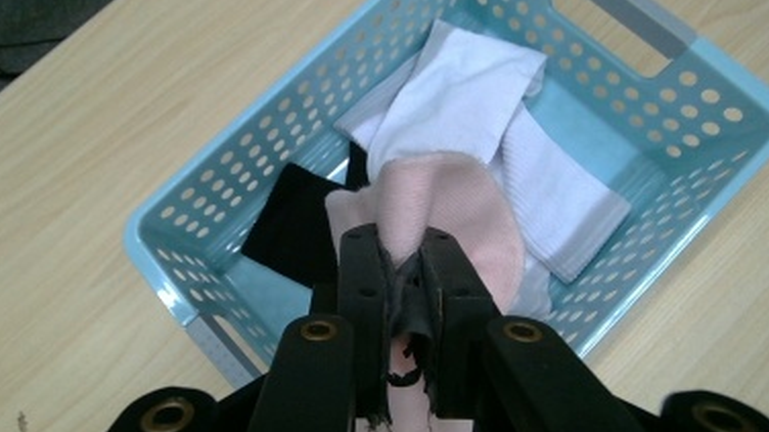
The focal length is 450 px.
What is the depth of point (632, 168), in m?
0.304
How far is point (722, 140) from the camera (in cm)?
25.2
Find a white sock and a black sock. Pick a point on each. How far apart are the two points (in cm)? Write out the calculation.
White sock: at (479, 101), depth ≈ 29.0 cm
Black sock: at (295, 224), depth ≈ 30.2 cm
Offset across the image ≈ 14.6 cm
Depth offset = 30.2 - 29.0 = 1.2 cm
Distance = sqrt(offset across the image^2 + depth offset^2) = sqrt(14.6^2 + 1.2^2) = 14.6 cm
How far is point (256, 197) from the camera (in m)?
0.311
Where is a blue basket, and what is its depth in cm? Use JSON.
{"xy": [168, 267], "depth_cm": 23.6}
